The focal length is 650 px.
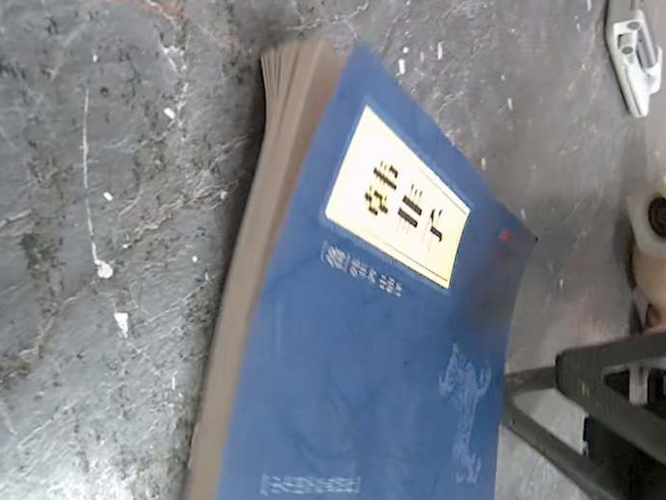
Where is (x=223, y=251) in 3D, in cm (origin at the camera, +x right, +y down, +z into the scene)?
(-3.0, 0.0, 17.4)

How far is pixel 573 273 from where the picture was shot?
450 mm

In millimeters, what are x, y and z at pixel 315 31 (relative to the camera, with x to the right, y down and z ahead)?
(-6, -66, 211)

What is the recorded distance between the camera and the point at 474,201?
0.262 metres

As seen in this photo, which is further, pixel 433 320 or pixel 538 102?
pixel 538 102

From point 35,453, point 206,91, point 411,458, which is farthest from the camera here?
point 411,458

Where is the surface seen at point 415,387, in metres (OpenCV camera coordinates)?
(0.028, 0.045, 0.234)

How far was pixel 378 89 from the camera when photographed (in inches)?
7.82

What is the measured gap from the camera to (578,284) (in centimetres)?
46.1

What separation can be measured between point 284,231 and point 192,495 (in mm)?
67

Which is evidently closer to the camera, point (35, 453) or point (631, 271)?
point (35, 453)

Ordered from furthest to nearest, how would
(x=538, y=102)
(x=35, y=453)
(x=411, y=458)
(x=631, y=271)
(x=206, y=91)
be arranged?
(x=631, y=271), (x=538, y=102), (x=411, y=458), (x=206, y=91), (x=35, y=453)

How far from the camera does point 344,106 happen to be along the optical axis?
18.6cm

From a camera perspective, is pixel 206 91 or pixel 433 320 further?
pixel 433 320

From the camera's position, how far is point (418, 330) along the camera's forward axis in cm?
23.3

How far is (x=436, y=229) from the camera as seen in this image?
238 millimetres

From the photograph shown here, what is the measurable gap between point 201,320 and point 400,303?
0.079 meters

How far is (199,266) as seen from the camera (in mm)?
167

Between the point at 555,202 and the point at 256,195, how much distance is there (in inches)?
11.54

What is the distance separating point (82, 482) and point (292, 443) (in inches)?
2.41

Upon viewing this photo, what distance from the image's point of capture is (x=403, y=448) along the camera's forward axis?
23.0 centimetres

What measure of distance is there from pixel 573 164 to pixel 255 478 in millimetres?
356

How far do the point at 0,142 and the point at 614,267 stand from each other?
52.1 centimetres
